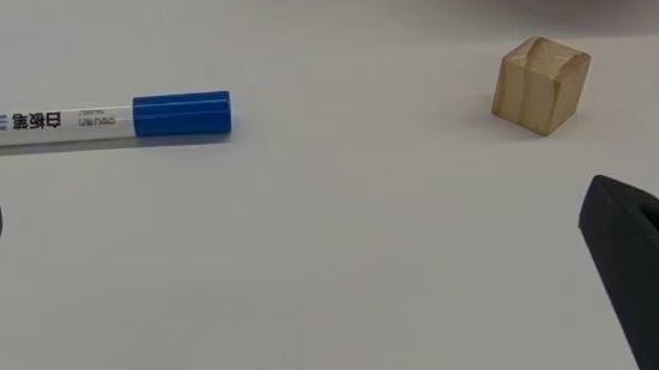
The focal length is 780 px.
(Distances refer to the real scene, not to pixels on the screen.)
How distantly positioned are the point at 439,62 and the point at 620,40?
85 millimetres

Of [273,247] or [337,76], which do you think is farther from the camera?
[337,76]

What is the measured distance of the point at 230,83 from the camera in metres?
0.337

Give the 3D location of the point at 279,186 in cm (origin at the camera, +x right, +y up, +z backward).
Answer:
(-1.9, -0.1, -28.3)

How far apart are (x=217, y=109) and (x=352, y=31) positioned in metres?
0.102

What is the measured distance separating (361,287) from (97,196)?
0.104 m

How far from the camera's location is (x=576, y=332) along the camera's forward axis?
0.232 meters

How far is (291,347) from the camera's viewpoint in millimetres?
224

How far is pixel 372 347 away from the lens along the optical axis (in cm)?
22.5

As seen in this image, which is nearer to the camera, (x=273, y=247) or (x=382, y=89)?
(x=273, y=247)

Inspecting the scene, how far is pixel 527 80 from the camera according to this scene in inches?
12.06

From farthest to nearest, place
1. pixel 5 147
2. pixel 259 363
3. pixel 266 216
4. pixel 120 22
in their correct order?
pixel 120 22, pixel 5 147, pixel 266 216, pixel 259 363

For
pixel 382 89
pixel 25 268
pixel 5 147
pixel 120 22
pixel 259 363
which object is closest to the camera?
pixel 259 363

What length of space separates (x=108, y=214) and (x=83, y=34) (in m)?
0.141

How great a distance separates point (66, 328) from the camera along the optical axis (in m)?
0.226

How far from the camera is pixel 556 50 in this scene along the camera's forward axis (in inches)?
12.19

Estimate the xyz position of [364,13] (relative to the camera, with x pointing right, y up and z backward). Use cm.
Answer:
(1.6, 8.3, -38.9)

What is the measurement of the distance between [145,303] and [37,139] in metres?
0.099

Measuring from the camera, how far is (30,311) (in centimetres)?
23.1

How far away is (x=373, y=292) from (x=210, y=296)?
0.051 m

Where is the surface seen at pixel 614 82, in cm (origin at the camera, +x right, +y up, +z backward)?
(11.8, 4.3, -34.3)

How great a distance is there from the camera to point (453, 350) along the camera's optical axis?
0.739 ft

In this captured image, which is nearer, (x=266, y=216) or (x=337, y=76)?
(x=266, y=216)
